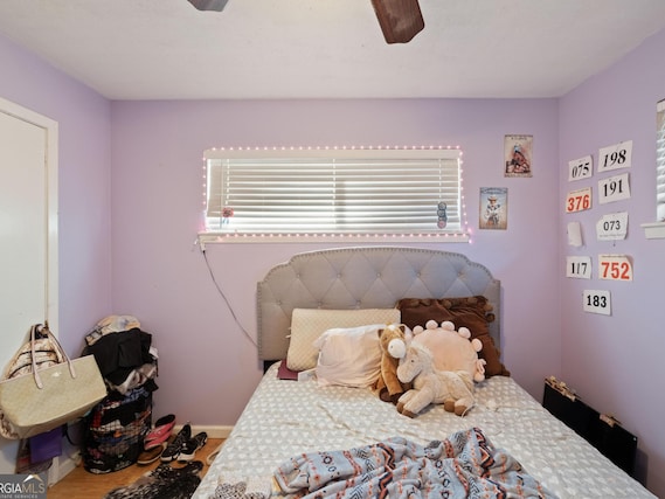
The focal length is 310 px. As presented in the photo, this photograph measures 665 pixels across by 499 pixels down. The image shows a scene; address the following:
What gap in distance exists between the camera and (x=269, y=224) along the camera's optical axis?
233cm

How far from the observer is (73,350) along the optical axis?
81.0 inches

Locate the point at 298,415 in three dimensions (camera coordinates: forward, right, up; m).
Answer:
(1.52, -0.16, -0.80)

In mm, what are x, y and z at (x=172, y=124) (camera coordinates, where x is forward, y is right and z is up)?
(2327, -1154, 907)

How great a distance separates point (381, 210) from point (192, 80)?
1.50 meters

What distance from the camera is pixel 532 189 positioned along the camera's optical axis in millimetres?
2176

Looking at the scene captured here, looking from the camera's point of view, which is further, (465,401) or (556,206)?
(556,206)

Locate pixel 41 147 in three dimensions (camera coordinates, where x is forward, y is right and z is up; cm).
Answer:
(186, -165, 58)

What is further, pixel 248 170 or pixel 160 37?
pixel 248 170

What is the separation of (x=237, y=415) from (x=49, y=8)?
2494 millimetres

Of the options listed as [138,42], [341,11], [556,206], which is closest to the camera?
[341,11]

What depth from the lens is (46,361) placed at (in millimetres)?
1802

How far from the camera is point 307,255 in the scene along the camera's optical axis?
2231 millimetres

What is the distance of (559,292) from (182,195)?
2796 mm

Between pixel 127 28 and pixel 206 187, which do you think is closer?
pixel 127 28

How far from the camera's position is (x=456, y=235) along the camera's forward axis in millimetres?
2204

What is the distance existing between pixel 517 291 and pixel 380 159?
1.37 meters

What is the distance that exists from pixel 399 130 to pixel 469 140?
507mm

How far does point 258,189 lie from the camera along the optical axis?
233 centimetres

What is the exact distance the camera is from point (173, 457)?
2039 mm

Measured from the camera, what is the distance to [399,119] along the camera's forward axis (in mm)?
2230

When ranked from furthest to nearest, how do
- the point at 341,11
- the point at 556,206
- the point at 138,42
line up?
the point at 556,206
the point at 138,42
the point at 341,11

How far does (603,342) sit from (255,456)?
6.59 feet
